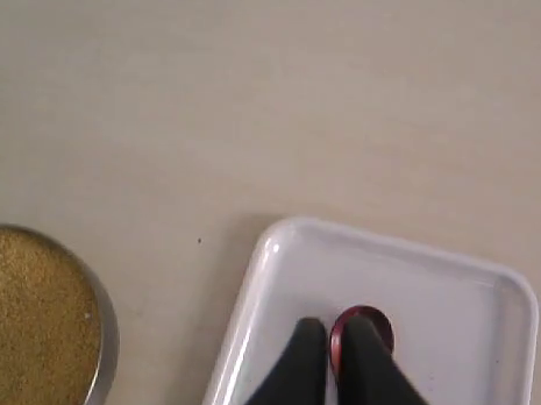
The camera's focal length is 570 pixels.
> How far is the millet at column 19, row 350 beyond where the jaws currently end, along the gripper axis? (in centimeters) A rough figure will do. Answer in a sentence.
The gripper's remaining advance to be level with the millet at column 19, row 350 is 19 cm.
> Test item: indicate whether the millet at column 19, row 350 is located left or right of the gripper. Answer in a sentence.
Relative to my fingers, the millet at column 19, row 350 is on my left.
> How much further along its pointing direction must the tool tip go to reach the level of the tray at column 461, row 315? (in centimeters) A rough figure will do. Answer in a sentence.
Only counting the approach direction, the tray at column 461, row 315 is forward of the fingertip plane by 25 cm.
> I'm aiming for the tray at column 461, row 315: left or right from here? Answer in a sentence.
The side of the gripper that the tray at column 461, row 315 is on is the right.
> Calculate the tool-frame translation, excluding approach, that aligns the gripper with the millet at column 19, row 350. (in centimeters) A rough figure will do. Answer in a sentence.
The sideways and vertical offset from the gripper's axis to the millet at column 19, row 350 is 18 cm to the left and 12 cm down.
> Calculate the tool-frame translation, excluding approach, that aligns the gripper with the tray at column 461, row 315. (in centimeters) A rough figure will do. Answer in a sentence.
The alignment correction needed for the tray at column 461, row 315 in the gripper frame is 9 cm to the right and 14 cm down.
